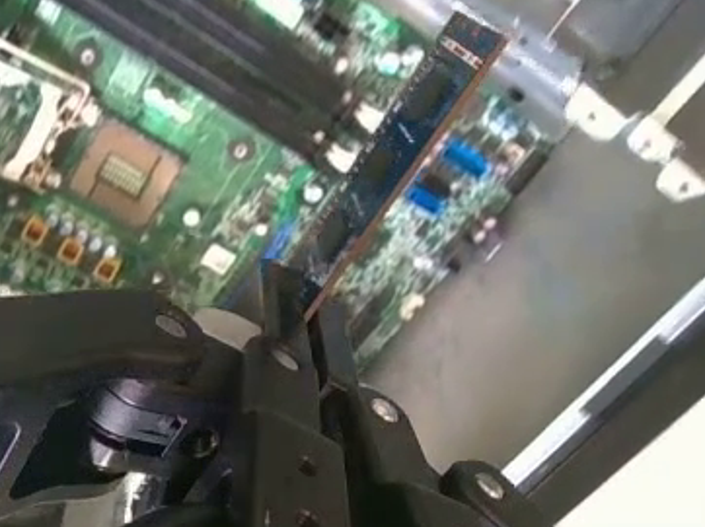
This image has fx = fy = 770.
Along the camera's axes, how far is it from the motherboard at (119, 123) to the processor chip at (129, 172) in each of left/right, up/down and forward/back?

0.002 metres right, then 0.018 metres down, then 0.014 metres forward

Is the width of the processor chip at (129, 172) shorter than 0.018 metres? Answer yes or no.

No

